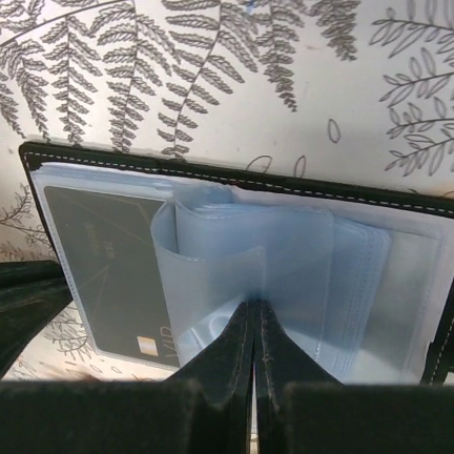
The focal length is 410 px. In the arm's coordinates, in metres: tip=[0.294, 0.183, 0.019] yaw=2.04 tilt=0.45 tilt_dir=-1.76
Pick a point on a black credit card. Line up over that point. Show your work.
Black credit card: at (103, 231)
Going straight down, the gripper lands at: (258, 304)
Gap right in the image ≈ -0.058 m
Gap up in the image ≈ 0.022 m
Image right, in the arm's axes = (cos(yaw), sin(yaw)) = (cos(2.04), sin(2.04)) = (-0.452, 0.892)
Image up, in the arm's axes = (-sin(yaw), cos(yaw)) = (-0.892, -0.452)
Move = gap right · image right + gap up · image up = -0.058 · (-0.452, 0.892) + 0.022 · (-0.892, -0.452) = (0.007, -0.062) m
Target = tip + move = (0.294, 0.183) + (0.007, -0.062) = (0.301, 0.121) m
Distance to move = √(0.007² + (-0.062)²) = 0.062 m
Lined up before the move (within 0.02 m)? 0.062 ≥ 0.02, so no
